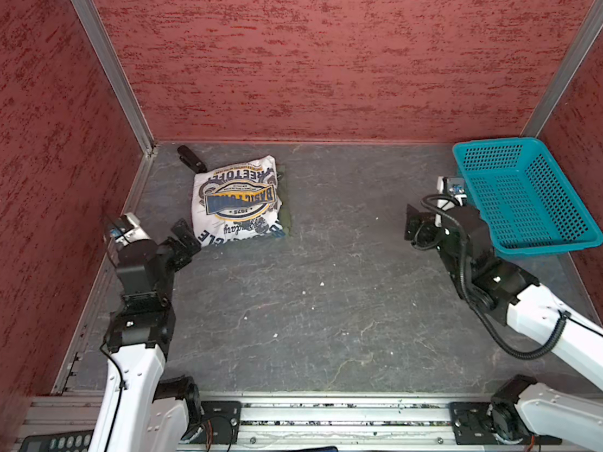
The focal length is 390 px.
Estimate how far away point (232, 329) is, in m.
0.870
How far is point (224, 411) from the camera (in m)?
0.757
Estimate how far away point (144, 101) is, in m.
1.155
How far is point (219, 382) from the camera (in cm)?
80.3
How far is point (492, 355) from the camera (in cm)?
84.2
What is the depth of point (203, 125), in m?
1.218
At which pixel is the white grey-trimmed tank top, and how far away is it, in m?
(232, 201), 0.995 m
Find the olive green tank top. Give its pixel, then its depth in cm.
(280, 171), 113.2 cm
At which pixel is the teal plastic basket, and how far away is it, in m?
(516, 186), 1.142 m
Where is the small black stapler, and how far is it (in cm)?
(186, 156), 116.3 cm
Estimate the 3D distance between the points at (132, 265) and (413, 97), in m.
0.864
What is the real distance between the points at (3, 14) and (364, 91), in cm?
80.7
